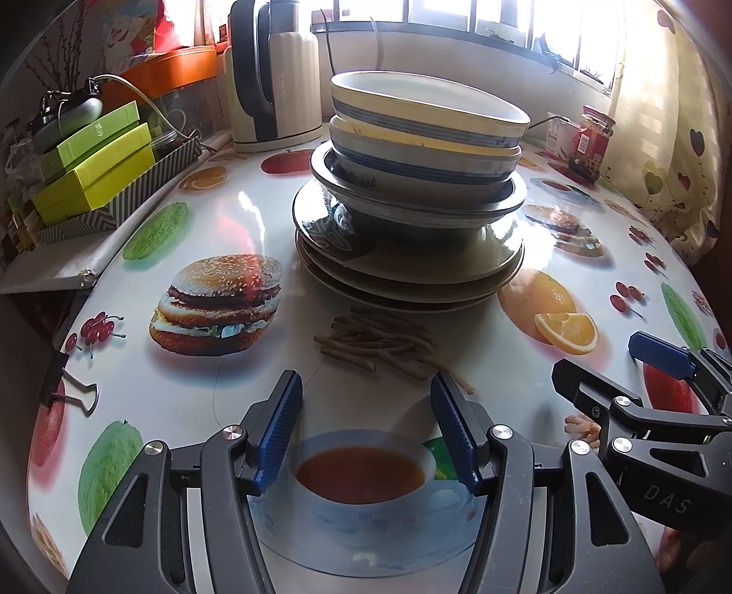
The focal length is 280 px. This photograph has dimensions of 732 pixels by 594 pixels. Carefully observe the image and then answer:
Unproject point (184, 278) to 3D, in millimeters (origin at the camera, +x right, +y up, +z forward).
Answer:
(-131, 21, 174)

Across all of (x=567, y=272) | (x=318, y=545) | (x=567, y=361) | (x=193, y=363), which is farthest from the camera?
(x=567, y=272)

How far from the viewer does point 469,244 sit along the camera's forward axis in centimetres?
14.6

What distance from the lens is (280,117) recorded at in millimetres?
306

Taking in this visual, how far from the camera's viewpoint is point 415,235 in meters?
0.141

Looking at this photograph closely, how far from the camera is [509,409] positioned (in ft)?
0.385

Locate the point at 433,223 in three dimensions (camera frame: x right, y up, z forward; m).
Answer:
(0.032, 0.038, 0.121)

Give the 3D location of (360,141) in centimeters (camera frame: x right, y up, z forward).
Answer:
(-0.2, 7.4, 11.0)

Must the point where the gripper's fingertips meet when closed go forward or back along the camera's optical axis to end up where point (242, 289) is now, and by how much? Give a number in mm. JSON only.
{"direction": "forward", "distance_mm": 36}

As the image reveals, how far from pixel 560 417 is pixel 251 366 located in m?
0.163

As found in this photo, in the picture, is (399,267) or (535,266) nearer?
(399,267)

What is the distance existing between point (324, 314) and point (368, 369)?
0.136ft

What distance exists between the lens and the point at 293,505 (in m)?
0.092

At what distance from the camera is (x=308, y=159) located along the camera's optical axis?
301 mm

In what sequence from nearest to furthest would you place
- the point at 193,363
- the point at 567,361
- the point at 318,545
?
the point at 318,545 < the point at 567,361 < the point at 193,363

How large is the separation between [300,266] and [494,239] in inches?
4.84

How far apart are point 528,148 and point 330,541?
621 mm

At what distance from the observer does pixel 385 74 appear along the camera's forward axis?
0.143 metres

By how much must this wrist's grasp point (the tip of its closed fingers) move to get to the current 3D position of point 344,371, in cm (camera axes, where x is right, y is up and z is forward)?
(-0.9, 0.4, 0.3)

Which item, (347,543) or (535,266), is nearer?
(347,543)

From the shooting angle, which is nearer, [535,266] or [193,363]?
[193,363]

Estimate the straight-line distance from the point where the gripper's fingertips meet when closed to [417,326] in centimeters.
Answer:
4.2

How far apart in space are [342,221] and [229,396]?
112 mm

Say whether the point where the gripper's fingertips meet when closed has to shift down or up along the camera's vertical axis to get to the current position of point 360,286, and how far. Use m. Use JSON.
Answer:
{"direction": "up", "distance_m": 0.044}

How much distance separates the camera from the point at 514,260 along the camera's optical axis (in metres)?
0.145

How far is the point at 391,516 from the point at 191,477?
0.077 m

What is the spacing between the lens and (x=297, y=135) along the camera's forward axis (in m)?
0.336
